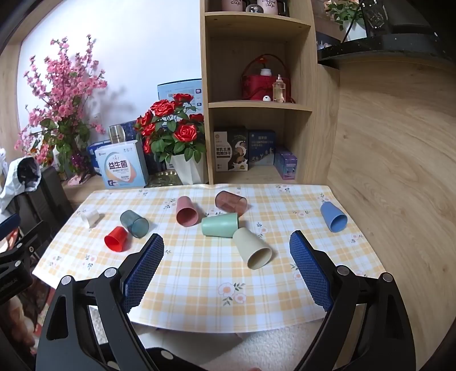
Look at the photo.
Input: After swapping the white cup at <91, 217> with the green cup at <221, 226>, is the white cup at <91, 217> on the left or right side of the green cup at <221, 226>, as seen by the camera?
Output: right
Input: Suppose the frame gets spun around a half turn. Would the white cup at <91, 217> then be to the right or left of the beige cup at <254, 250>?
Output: right
